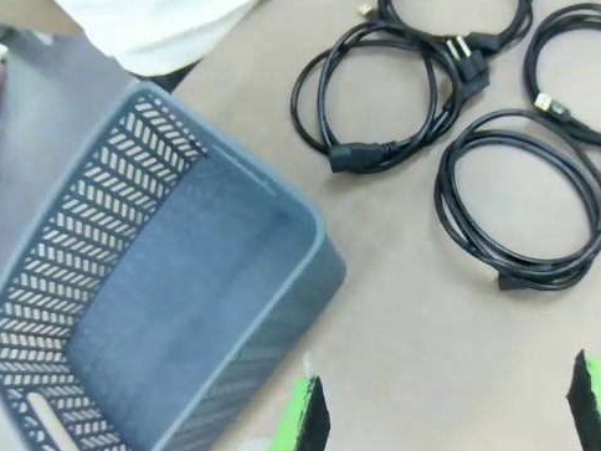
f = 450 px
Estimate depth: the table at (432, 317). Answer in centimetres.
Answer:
35.7 centimetres
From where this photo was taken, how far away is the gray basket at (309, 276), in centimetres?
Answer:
28.9 centimetres
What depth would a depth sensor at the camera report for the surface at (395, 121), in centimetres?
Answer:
41.4 centimetres
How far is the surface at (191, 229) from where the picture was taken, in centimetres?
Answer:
44.0 centimetres
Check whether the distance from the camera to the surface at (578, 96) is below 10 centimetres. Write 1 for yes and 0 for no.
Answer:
0
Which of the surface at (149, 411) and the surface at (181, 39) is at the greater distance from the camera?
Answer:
the surface at (181, 39)
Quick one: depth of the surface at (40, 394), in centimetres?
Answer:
36.5 centimetres
